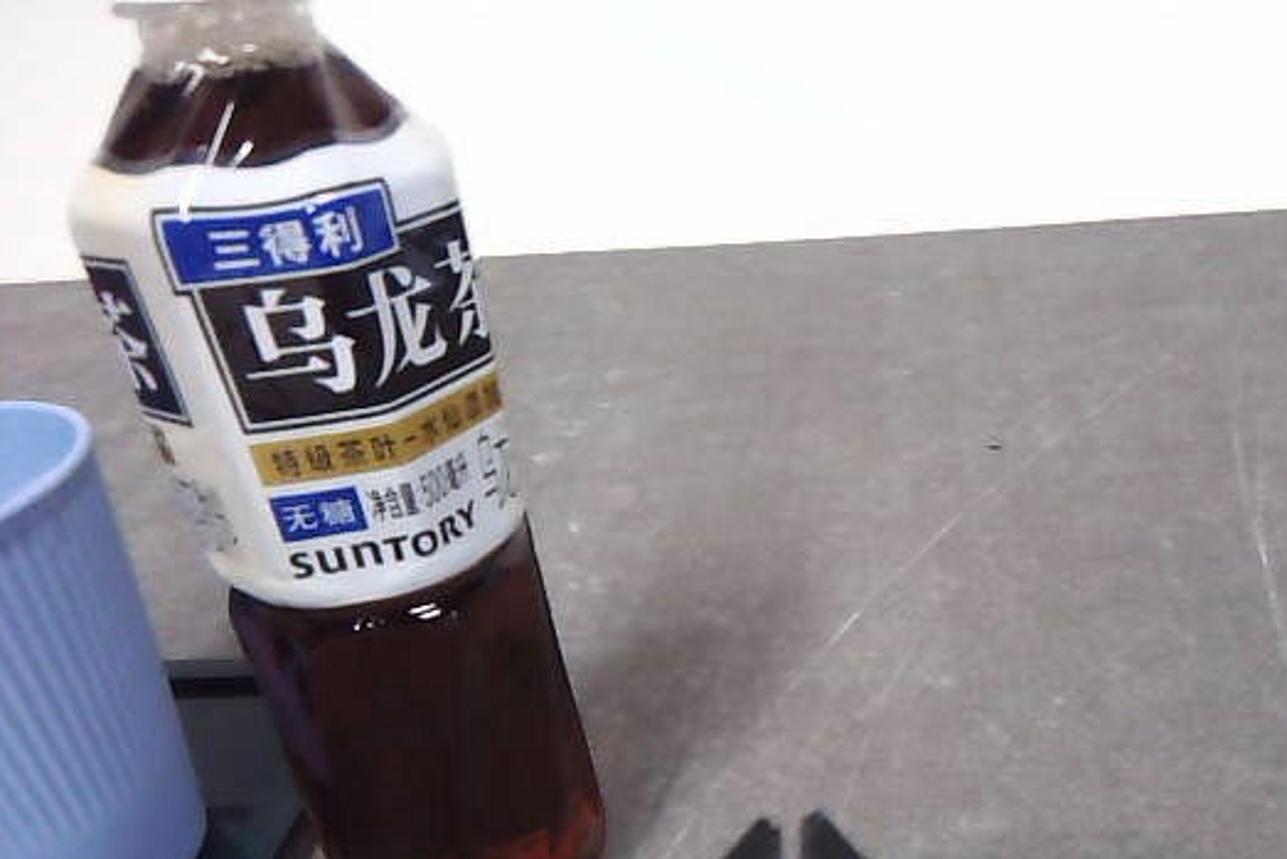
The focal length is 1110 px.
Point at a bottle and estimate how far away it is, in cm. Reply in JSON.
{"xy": [269, 227], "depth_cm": 16.1}
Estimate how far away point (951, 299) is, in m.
0.590
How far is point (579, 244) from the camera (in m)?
0.695
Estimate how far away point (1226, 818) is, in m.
0.274
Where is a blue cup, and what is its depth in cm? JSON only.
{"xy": [89, 806], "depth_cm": 24.6}
